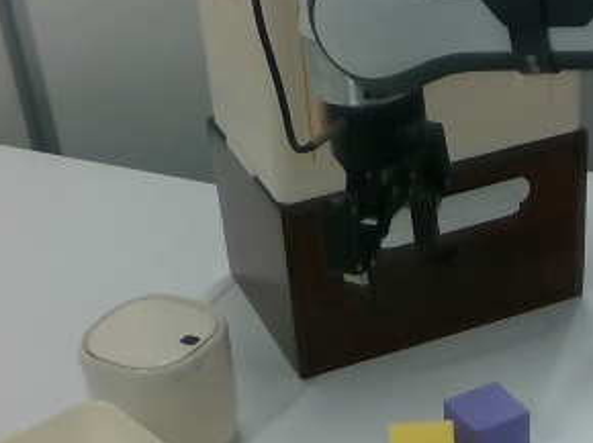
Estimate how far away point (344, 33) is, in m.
0.722
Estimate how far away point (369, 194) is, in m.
0.916
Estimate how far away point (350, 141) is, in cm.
89.7
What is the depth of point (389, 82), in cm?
74.4
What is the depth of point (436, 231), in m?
1.013
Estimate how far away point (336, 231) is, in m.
0.908
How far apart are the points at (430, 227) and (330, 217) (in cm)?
13.4
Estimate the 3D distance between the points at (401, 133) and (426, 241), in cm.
15.2
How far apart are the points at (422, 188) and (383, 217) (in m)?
0.056
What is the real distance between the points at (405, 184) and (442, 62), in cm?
24.4
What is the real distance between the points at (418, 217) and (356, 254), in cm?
11.6
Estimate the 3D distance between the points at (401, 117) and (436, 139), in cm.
9.6
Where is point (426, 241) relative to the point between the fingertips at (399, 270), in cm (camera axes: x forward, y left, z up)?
2.7, -2.3, 2.4
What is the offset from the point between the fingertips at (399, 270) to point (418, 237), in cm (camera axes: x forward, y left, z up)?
3.0, -1.6, 2.8
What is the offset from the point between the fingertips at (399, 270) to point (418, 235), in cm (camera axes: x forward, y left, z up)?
2.8, -1.6, 2.9
